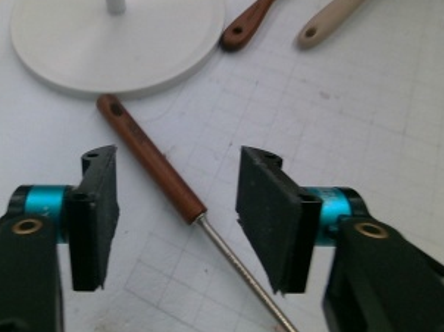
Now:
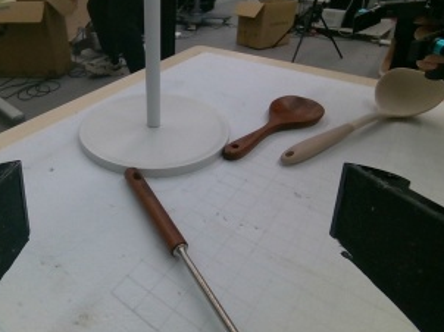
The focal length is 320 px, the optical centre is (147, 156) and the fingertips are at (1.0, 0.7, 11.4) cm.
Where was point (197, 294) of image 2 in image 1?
[227, 268]
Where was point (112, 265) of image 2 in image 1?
[116, 249]
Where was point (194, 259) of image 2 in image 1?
[215, 221]
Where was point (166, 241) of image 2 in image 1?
[179, 208]
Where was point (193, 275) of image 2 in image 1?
[219, 248]
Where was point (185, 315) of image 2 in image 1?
[219, 298]
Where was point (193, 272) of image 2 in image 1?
[219, 245]
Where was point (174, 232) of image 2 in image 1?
[188, 196]
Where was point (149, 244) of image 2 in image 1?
[154, 208]
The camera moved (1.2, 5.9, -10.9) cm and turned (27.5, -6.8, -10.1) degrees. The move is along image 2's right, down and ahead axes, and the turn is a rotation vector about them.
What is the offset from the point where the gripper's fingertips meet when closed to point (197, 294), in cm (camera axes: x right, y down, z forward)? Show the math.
Match in image 1: (227, 268)
Lens distortion: small
With the camera's turn undone = (227, 268) rotated by (-27.5, 6.8, 10.1) degrees = (263, 534)
Disparity in y = 534 - 294 = 240 px
Pixels from centre = 534 - 156 = 378 px
Depth = (focal length * move down - pixels from centre * move ahead) / disparity = (320 * 5.9 - 378 * (-10.9)) / 240 = (1888 - (-4120.2)) / 240 = 6008.2 / 240 = 25.0 cm
Right of the camera = (x - centre x) * depth / focal length = (197 - 147) * 25.0 / 320 = 3.9 cm
Down from the camera = (y - centre y) * depth / focal length = (294 - 156) * 25.0 / 320 = 10.8 cm
From the fingertips = (right, down, depth) - fingertips = (3.9, 10.8, 25.0) - (1.0, 0.7, 11.4) = (2.9, 10.1, 13.6) cm
Between the fingers? no
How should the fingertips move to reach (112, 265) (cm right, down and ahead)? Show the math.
Match in image 1: (116, 249)
Lens distortion: small
With the camera's turn undone = (116, 249) rotated by (-27.5, 6.8, 10.1) degrees = (114, 452)
Disparity in y = 452 - 265 = 187 px
Pixels from centre = 452 - 156 = 296 px
Depth = (focal length * move down - pixels from centre * move ahead) / disparity = (320 * 5.9 - 296 * (-10.9)) / 187 = (1888 - (-3226.4)) / 187 = 5114.4 / 187 = 27.3 cm
Right of the camera = (x - centre x) * depth / focal length = (112 - 147) * 27.3 / 320 = -3.0 cm
Down from the camera = (y - centre y) * depth / focal length = (265 - 156) * 27.3 / 320 = 9.3 cm
From the fingertips = (right, down, depth) - fingertips = (-3.0, 9.3, 27.3) - (1.0, 0.7, 11.4) = (-4.0, 8.6, 15.9) cm
Between the fingers? no
